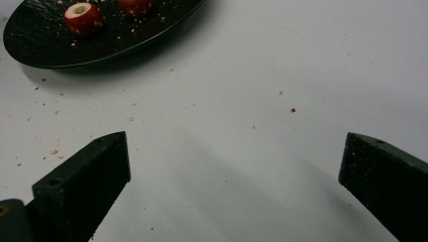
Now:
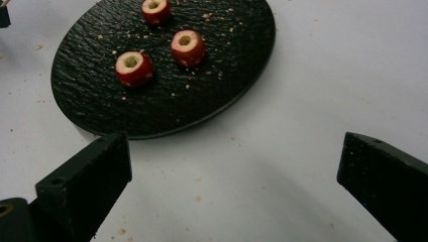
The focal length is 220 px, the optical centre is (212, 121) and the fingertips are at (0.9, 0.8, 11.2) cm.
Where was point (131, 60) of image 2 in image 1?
[81, 10]
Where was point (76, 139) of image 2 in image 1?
[25, 85]
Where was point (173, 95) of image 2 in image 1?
[119, 38]
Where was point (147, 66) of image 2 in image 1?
[95, 13]
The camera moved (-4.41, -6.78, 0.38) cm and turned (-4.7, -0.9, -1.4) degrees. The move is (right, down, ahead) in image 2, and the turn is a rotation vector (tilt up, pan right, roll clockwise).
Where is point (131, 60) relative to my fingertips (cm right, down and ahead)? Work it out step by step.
Same point in image 1: (81, 10)
Lens distortion: small
Without the rotation = (81, 10) rotated by (4.7, 0.9, 1.4) degrees = (83, -16)
Parallax in y = -16 - 60 = -76 px
Pixels from centre = -16 - 121 = -137 px
Depth = (focal length × move down - pixels from centre × move ahead) / parallax = (220 × (-6.78) - (-137) × 0.38) / (-76) = (-1491.6 - (-52.06)) / (-76) = -1439.54 / (-76) = 18.9 cm
Right of the camera ≈ -7.1 cm
Down from the camera ≈ -5.3 cm
Offset = (right, down, depth) - fingertips = (-7.1, -5.3, 18.9) - (0.9, 0.8, 11.2) = (-8.0, -6.1, 7.7) cm
Would the fingertips close on that exact spot? no
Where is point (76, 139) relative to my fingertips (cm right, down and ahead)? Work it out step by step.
Same point in image 1: (25, 85)
Lens distortion: small
Without the rotation = (25, 85) rotated by (4.7, 0.9, 1.4) degrees = (29, 62)
Parallax in y = 62 - 139 = -77 px
Pixels from centre = 62 - 121 = -59 px
Depth = (focal length × move down - pixels from centre × move ahead) / parallax = (220 × (-6.78) - (-59) × 0.38) / (-77) = (-1491.6 - (-22.42)) / (-77) = -1469.18 / (-77) = 19.1 cm
Right of the camera ≈ -12.0 cm
Down from the camera ≈ 1.6 cm
Offset = (right, down, depth) - fingertips = (-12.0, 1.6, 19.1) - (0.9, 0.8, 11.2) = (-12.9, 0.8, 7.9) cm
Would the fingertips close on that exact spot? no
